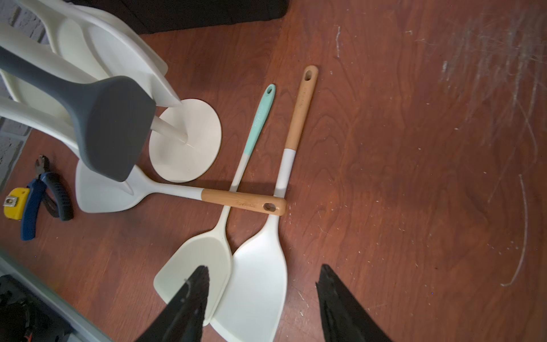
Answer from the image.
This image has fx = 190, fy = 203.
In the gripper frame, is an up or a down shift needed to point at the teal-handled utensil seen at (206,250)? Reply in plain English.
In gripper coordinates, pointing straight at the teal-handled utensil seen at (206,250) requires the gripper to move down.
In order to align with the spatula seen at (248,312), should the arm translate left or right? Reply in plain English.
With respect to the fingers, the spatula seen at (248,312) is located on the left.
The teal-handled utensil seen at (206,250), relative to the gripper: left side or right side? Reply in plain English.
Relative to the gripper, the teal-handled utensil seen at (206,250) is on the left.
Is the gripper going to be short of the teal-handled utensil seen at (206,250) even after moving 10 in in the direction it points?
no
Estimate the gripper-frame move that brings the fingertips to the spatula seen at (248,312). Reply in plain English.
Using the gripper's own axes, the move from the fingertips to the spatula seen at (248,312) is 0.8 in to the left, 6.2 in down and 2.8 in forward.
